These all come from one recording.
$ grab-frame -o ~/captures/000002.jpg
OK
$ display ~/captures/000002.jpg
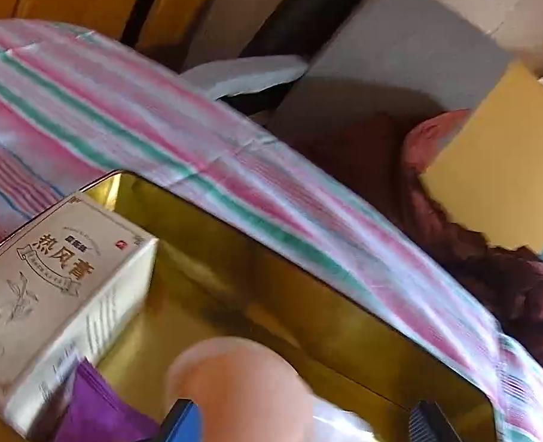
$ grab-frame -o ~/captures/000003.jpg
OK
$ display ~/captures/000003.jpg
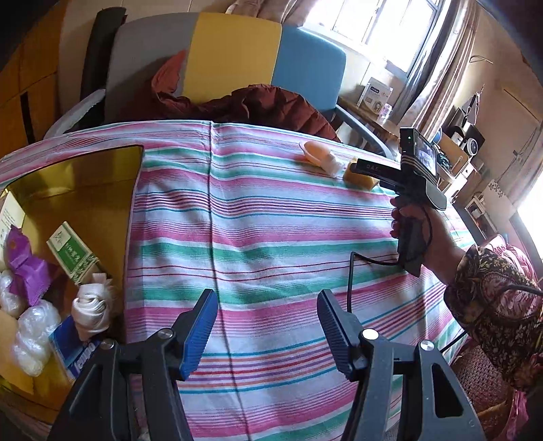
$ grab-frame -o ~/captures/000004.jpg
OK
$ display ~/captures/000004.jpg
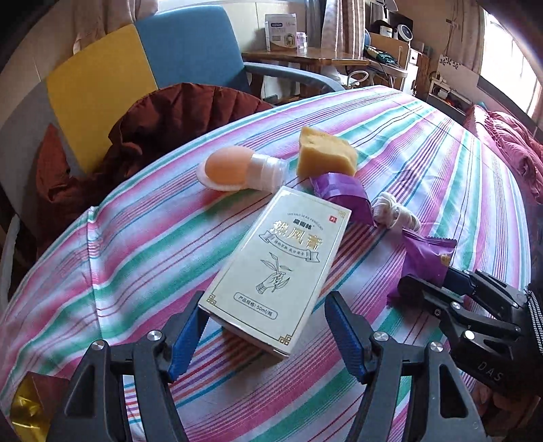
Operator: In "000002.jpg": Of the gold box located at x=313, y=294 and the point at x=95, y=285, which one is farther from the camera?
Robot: the gold box located at x=313, y=294
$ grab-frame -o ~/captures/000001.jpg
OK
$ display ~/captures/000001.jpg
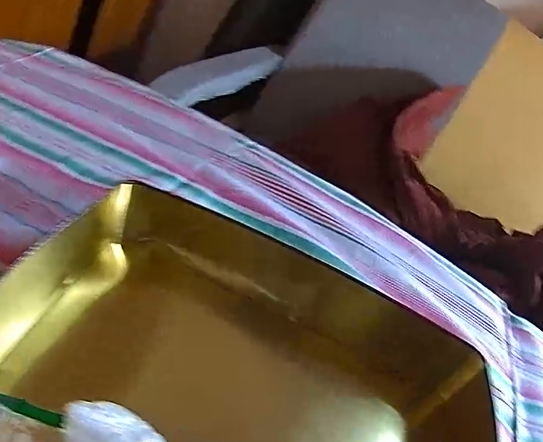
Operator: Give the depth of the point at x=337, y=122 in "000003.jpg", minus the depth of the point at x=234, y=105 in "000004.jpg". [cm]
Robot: 84.5 cm
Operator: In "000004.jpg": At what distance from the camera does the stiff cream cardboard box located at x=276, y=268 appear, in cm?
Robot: approximately 10.6 cm
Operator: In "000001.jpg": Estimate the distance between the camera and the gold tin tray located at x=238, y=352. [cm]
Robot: approximately 26.4 cm
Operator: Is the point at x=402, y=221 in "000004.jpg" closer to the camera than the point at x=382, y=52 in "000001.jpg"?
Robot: yes
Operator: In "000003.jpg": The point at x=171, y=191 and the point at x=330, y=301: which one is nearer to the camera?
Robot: the point at x=330, y=301
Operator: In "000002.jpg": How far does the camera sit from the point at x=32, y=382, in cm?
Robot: approximately 9.4 cm
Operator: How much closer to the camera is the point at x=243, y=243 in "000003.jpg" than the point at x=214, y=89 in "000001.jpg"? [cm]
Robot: 49.2 cm
